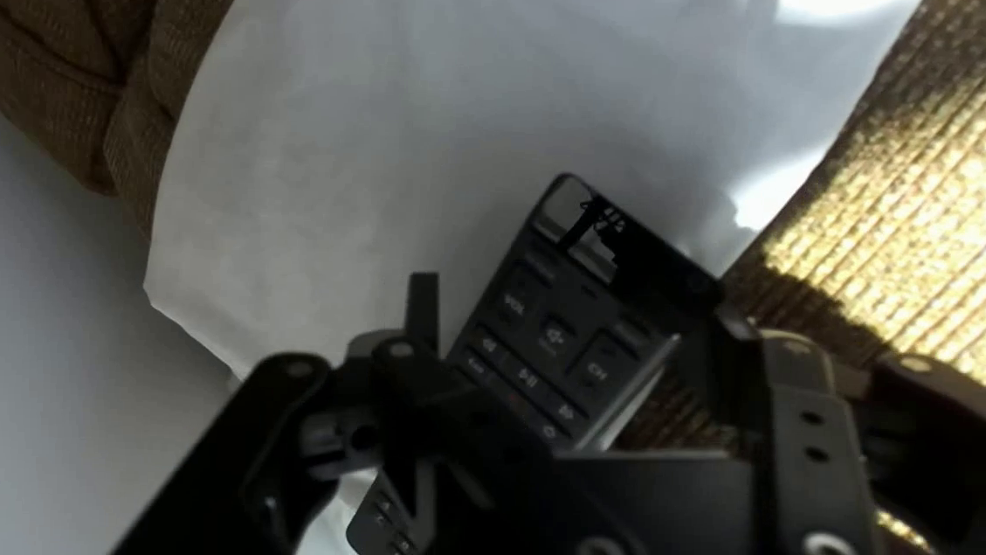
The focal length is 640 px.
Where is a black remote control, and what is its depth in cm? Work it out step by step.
Pixel: (599, 300)
Edge pixels: (500, 264), (656, 378)
Apparent span = √((656 - 500)² + (378 - 264)²) = 193 px
Actual span ≈ 4.7 cm
Distance = focal length × actual span / apparent span = 640 × 4.7 / 193 = 15.6 cm
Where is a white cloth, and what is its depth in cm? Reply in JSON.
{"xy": [448, 62], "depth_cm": 18.8}
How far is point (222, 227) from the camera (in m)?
0.24
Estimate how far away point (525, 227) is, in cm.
16.6
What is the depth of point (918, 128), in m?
0.15
